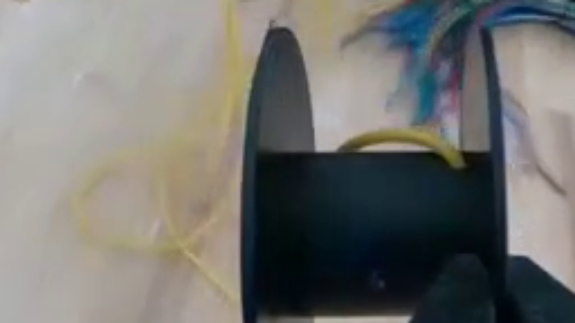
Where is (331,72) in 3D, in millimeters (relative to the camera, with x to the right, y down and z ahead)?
(28, -54, 449)

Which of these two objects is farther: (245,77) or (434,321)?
(245,77)

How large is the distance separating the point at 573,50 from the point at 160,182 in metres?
0.369

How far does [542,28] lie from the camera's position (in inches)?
22.44

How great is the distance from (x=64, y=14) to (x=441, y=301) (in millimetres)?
364

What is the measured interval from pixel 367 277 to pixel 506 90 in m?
0.408

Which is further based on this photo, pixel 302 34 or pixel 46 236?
pixel 302 34

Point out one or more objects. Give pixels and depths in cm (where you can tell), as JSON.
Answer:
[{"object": "pale yellow cord", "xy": [165, 196]}, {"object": "black spool", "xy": [373, 229], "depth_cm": 12.0}]

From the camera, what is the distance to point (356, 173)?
0.124 m

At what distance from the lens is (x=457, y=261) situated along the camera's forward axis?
0.098m

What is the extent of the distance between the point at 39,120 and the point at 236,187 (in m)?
0.095

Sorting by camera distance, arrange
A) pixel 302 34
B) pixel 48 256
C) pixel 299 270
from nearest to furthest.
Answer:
pixel 299 270, pixel 48 256, pixel 302 34

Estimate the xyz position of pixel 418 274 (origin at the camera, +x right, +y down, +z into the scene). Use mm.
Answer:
(22, 19, 119)

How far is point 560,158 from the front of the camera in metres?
0.469

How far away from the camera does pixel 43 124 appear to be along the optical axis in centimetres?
36.1

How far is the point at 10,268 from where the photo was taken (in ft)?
1.020

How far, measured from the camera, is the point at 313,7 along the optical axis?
48.4 cm

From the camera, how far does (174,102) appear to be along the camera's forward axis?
394 mm
